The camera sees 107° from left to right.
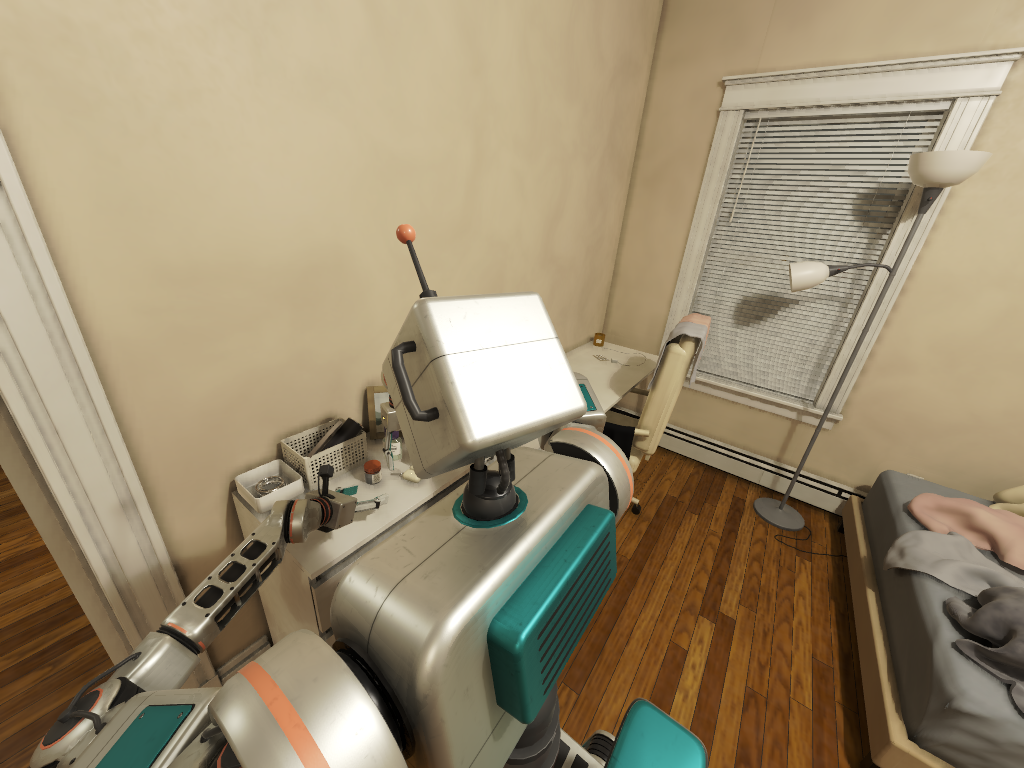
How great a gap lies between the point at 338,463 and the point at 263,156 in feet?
2.64

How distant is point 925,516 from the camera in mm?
1621

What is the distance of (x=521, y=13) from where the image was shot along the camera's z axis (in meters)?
1.37

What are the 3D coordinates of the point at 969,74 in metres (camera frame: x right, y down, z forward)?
(1.946, -1.316, 1.626)

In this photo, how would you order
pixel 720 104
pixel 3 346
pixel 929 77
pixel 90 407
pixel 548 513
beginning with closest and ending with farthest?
pixel 548 513, pixel 3 346, pixel 90 407, pixel 929 77, pixel 720 104

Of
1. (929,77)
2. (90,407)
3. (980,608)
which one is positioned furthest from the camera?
(929,77)

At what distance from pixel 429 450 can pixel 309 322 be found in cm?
86.5

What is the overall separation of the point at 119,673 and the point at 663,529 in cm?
219.4

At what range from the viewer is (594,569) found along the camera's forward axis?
1.620 feet

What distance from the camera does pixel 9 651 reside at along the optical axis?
135.6 cm

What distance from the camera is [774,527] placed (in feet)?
7.38

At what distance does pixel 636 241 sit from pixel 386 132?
1969 mm

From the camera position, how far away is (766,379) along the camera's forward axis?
2423 millimetres

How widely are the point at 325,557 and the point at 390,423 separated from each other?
1.109 feet

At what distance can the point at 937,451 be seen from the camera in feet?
6.70

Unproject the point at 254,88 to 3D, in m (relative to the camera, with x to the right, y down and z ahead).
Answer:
(-0.563, -0.646, 0.835)

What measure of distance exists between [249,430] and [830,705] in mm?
2206

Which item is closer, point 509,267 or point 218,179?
point 218,179

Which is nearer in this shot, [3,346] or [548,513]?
[548,513]

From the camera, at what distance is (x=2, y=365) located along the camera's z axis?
0.66 m

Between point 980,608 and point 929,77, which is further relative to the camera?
point 929,77

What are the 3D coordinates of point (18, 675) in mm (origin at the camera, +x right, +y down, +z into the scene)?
(-1671, 987, 1294)

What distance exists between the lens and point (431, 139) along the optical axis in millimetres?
1231
